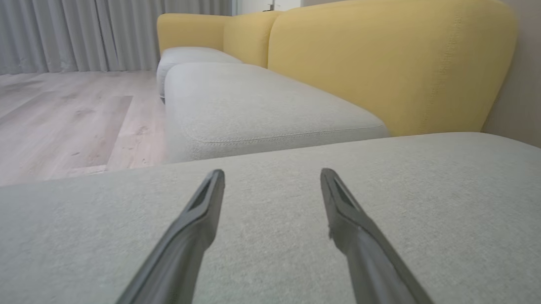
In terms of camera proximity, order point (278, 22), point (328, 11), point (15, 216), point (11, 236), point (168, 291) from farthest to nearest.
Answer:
1. point (278, 22)
2. point (328, 11)
3. point (15, 216)
4. point (11, 236)
5. point (168, 291)

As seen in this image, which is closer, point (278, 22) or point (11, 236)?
point (11, 236)

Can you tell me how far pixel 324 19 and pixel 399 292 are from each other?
42.98 inches

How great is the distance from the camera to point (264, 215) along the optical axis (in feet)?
0.705

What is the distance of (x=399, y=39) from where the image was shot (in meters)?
0.661

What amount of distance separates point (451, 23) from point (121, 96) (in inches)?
83.94

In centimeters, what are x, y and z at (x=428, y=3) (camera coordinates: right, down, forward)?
(40.0, -37.6, 59.8)

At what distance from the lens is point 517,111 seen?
656 mm

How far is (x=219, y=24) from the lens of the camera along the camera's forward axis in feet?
8.027

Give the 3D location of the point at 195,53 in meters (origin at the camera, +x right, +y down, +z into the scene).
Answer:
(-0.553, -0.734, 1.809)

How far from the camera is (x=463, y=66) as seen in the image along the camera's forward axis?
572 millimetres

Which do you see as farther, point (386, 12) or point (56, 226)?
point (386, 12)

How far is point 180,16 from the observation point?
2468 millimetres

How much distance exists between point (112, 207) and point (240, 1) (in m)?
3.180

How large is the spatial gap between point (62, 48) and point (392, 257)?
3742 mm

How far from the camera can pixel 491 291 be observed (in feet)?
0.508

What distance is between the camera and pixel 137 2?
279.9 centimetres
